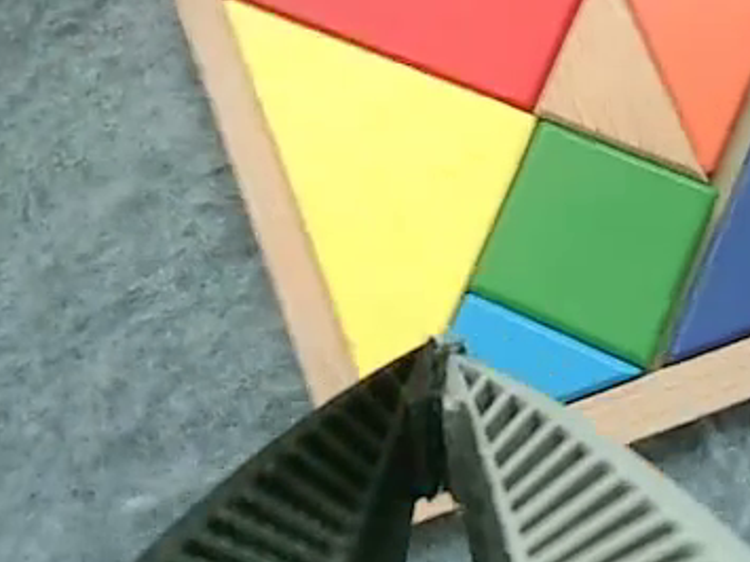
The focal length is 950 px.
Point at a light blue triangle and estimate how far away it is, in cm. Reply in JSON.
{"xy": [537, 351], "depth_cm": 17.0}
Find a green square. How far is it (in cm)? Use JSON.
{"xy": [598, 239], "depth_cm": 17.2}
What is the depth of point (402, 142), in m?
0.180
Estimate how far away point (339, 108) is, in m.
0.183
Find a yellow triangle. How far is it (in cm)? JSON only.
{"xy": [372, 170], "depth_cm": 18.0}
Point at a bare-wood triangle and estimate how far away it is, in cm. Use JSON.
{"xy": [620, 75], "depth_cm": 18.0}
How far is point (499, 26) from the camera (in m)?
0.183
